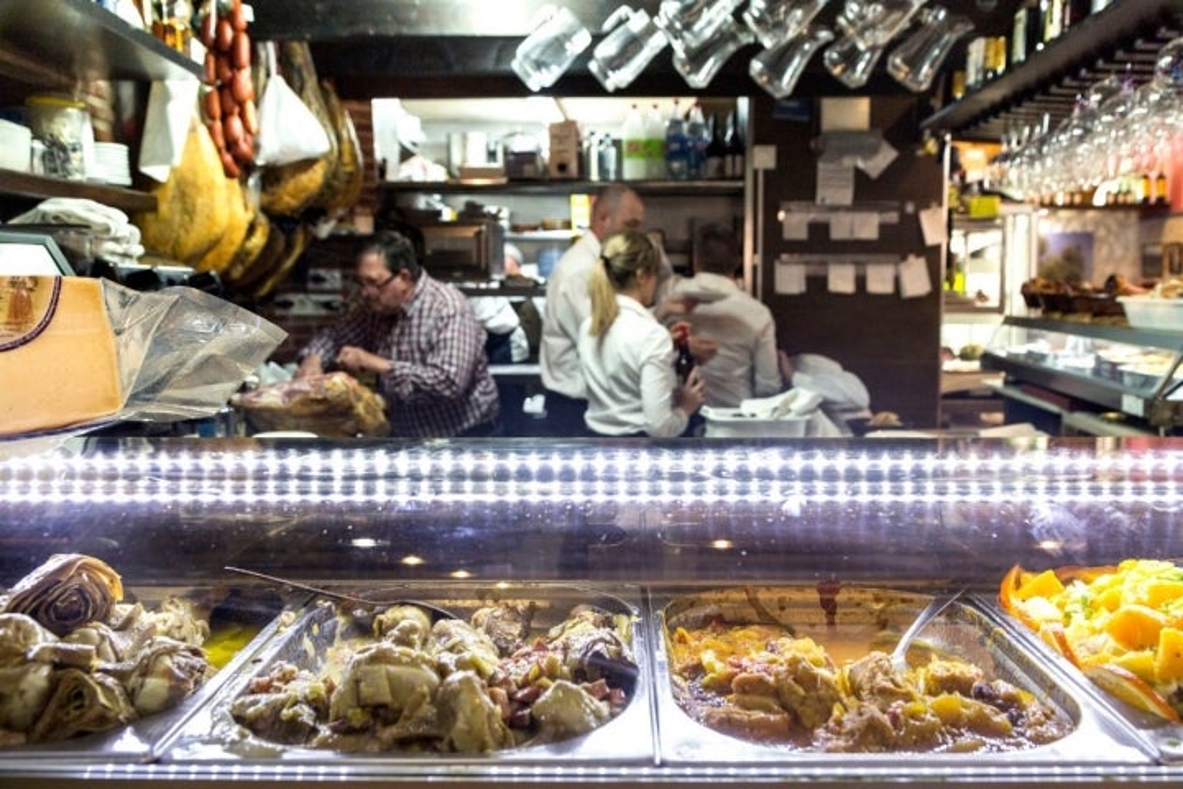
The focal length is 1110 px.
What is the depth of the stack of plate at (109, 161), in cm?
352.5
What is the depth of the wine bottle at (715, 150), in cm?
690.8
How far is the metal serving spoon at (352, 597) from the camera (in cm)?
182.2
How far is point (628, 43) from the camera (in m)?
3.83
